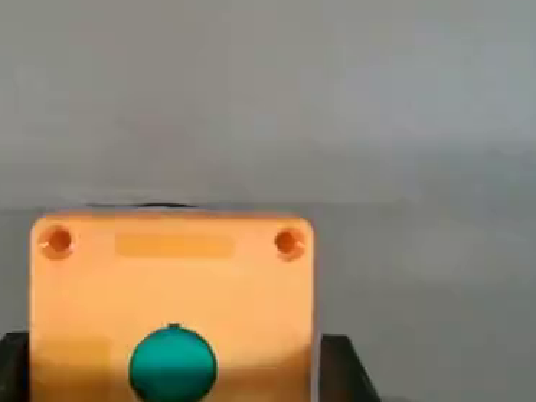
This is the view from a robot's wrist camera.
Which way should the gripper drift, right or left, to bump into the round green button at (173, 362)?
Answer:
Left.
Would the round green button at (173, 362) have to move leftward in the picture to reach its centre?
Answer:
No.
